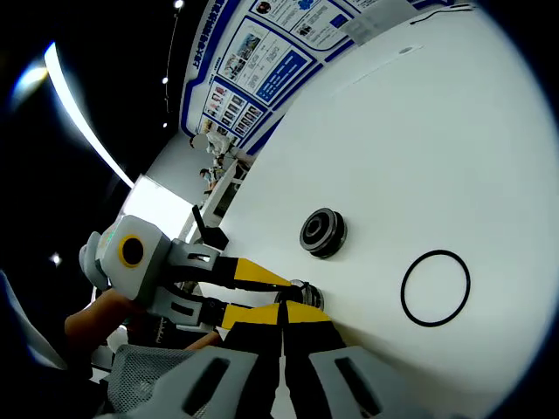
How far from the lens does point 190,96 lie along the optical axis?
2.62 m

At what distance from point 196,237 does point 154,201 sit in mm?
2731

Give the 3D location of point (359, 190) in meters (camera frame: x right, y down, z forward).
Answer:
(0.072, -0.024, 0.163)

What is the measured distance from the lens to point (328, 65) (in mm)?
1548

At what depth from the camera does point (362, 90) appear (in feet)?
0.89

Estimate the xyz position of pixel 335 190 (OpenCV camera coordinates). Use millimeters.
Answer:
(57, -28, 195)

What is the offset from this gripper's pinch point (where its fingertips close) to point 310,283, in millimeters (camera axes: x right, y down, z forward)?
(20, -3, 28)

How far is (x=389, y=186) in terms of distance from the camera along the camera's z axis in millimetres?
134

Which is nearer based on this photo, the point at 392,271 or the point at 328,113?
the point at 392,271

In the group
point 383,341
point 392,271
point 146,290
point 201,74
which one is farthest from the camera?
point 201,74

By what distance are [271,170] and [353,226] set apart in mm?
348

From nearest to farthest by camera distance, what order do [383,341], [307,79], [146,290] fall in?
[383,341]
[146,290]
[307,79]

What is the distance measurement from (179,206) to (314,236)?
4218 millimetres

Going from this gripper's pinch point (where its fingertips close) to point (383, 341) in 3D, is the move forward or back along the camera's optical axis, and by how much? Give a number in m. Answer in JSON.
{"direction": "back", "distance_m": 0.049}

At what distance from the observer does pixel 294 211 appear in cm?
24.7

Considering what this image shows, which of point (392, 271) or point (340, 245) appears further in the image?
point (340, 245)

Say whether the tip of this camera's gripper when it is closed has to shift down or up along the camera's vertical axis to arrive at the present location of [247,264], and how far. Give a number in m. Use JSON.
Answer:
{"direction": "up", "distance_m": 0.023}

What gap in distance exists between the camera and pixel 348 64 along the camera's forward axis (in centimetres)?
49.4

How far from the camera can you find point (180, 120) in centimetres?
337.3

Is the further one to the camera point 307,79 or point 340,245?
point 307,79

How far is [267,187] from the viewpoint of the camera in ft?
1.34

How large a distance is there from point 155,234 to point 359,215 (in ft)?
0.60

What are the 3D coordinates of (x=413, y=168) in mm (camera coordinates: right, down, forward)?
(105, -39, 119)

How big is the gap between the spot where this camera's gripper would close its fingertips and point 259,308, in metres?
0.04

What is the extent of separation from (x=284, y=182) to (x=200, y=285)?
0.38m

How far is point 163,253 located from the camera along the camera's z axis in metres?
0.15

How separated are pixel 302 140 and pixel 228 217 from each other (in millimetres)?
355
